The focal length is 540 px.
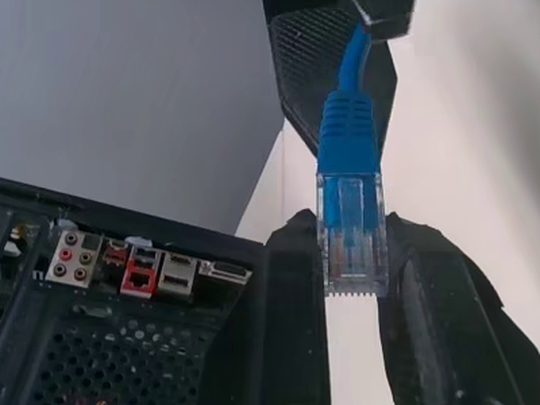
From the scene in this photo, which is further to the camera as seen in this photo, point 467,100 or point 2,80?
point 2,80

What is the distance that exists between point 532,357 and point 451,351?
0.011 m

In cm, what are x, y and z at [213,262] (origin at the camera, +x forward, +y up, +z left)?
(35.5, -4.0, 3.6)

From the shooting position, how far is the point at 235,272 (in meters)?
0.356

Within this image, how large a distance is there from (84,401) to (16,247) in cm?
9.8

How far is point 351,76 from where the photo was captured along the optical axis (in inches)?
3.99

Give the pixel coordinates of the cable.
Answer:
[350, 124]

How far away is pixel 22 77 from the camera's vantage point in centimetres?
66.9

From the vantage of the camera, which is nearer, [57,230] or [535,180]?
[535,180]

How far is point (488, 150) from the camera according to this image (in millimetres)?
207

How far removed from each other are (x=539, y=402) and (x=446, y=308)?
0.015 metres

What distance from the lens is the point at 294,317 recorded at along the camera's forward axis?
0.220 feet

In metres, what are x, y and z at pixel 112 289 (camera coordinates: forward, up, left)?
(0.322, -0.052, 0.092)

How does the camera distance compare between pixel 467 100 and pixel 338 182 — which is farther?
pixel 467 100

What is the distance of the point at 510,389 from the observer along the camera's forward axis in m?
0.059

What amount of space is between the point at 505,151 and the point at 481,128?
0.022 m

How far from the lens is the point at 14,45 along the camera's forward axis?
65.0cm

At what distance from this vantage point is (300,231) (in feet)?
0.274
